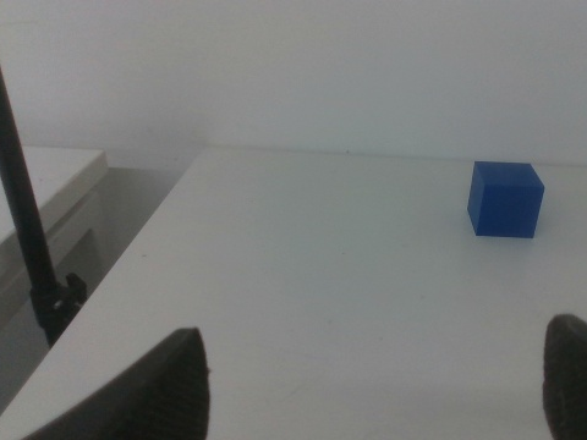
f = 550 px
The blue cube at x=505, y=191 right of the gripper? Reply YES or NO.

YES.

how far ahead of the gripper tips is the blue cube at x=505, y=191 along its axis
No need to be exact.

About 338 mm.

